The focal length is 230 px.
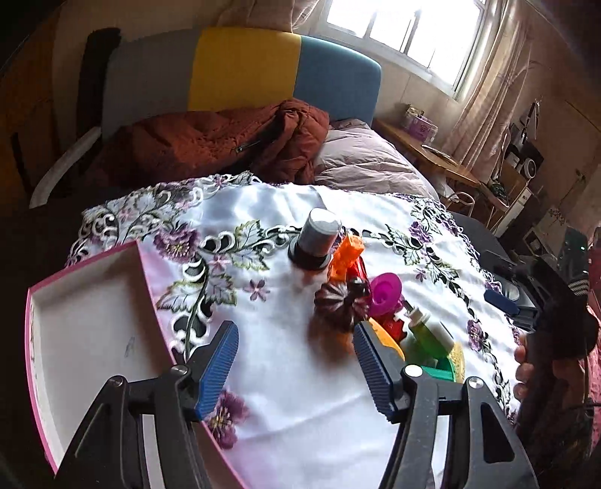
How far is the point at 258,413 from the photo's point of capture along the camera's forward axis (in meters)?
0.174

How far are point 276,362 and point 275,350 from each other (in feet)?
0.040

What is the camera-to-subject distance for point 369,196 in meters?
0.461

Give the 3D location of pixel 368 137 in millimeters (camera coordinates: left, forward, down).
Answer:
(-243, 663, -416)

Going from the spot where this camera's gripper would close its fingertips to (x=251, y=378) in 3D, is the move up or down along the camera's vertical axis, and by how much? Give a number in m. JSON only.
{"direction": "down", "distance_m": 0.073}

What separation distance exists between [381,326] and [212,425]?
0.212 meters

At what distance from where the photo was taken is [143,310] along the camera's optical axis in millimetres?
203

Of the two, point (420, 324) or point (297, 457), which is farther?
point (420, 324)

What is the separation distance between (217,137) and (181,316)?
0.527 meters

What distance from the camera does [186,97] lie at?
597 mm

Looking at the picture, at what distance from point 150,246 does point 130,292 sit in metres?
0.069

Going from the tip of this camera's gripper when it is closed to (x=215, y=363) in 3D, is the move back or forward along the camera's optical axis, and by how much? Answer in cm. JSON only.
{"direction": "back", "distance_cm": 4.8}

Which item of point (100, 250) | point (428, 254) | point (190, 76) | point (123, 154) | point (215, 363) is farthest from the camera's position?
point (190, 76)

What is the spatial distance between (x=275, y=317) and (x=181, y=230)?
17.4 centimetres

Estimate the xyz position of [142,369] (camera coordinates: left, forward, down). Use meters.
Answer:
(0.145, 0.167, 0.101)

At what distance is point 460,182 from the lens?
1.005 m

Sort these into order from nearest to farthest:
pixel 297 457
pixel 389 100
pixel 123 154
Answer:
pixel 297 457
pixel 123 154
pixel 389 100

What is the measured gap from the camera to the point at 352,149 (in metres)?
0.611

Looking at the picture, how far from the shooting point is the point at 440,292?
33.8 cm

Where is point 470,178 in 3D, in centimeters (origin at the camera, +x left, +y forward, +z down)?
(-93.3, 91.0, -44.8)

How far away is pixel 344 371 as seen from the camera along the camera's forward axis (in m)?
0.220

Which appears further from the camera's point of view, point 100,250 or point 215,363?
point 100,250

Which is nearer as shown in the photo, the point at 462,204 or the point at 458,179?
the point at 458,179

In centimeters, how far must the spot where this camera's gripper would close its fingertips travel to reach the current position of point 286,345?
10.7

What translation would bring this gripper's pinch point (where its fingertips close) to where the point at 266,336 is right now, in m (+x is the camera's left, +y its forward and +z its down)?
(0.029, 0.096, 0.040)

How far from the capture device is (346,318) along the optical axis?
227 millimetres

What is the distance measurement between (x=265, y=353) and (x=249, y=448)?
9.8cm
